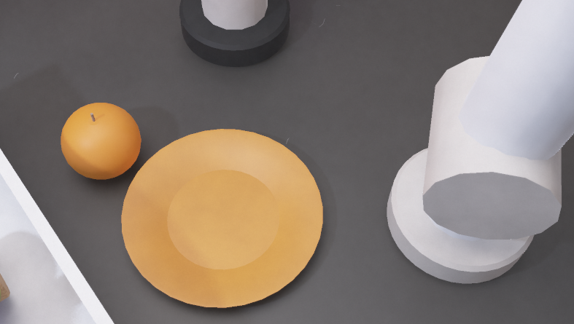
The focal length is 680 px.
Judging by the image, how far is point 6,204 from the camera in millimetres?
645

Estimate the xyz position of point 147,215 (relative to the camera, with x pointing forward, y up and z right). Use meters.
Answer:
(0.635, -0.050, -0.130)

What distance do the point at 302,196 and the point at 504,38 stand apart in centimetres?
26.6

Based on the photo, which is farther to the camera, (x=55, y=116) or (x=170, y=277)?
(x=55, y=116)

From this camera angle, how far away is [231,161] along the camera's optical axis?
2.208 feet

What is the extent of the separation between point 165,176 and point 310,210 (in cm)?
14.4

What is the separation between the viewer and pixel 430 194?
521 millimetres

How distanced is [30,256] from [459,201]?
1.250 feet

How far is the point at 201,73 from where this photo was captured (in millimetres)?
740

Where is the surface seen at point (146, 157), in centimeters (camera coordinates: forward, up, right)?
(68.1, 0.4, -14.1)

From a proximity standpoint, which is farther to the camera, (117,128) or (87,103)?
(87,103)

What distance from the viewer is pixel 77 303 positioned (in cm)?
59.6

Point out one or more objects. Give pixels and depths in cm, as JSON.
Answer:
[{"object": "plate", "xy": [222, 218], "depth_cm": 64.3}]

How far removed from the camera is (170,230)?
63.5 cm

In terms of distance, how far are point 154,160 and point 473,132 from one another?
0.312 m

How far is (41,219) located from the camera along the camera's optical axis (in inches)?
20.03

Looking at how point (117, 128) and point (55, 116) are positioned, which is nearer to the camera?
point (117, 128)

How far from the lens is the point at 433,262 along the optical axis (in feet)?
1.965
